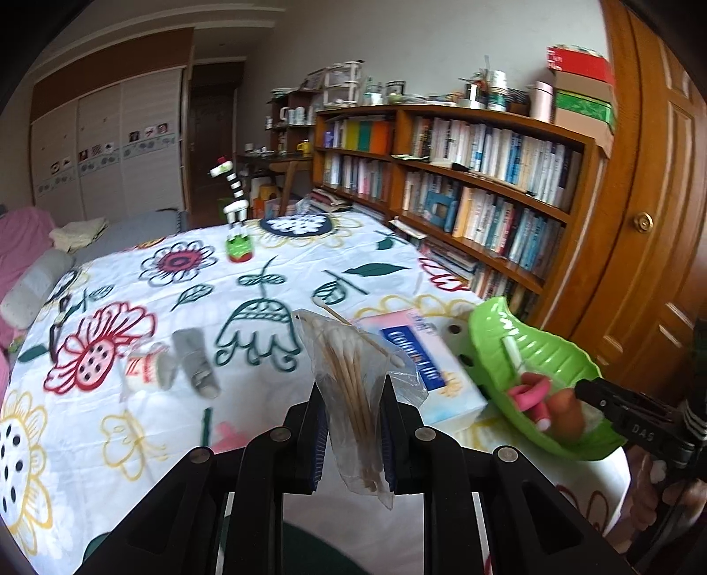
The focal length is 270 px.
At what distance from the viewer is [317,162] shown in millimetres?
1637

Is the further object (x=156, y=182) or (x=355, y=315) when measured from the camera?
(x=156, y=182)

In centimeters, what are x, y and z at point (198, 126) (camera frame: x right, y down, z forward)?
(-286.1, -337.8, 348.7)

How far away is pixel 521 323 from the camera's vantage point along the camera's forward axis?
313 mm

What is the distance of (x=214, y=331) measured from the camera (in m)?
0.284

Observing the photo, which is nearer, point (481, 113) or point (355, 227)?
point (355, 227)

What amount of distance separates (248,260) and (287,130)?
6.895ft

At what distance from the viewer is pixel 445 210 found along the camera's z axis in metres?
1.029

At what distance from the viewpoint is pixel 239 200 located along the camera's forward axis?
368 millimetres

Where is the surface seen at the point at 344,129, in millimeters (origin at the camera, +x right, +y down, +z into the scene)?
(-70, -1135, 1428)

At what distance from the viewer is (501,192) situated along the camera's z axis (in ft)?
2.462

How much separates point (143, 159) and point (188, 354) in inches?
141.44

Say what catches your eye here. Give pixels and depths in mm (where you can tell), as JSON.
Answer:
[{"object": "flowered tablecloth", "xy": [146, 283], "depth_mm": 337}, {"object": "wooden bookshelf", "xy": [486, 186], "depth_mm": 786}, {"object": "door", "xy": [654, 221]}, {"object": "small white packet", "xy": [142, 369], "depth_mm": 189}, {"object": "green leaf-shaped tray", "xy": [526, 353], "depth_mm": 298}]

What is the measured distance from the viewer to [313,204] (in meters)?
1.744

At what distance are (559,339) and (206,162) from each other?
216.39 inches

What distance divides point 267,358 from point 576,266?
3.476 ft

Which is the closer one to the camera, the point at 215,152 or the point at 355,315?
the point at 355,315

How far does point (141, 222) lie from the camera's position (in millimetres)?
1577
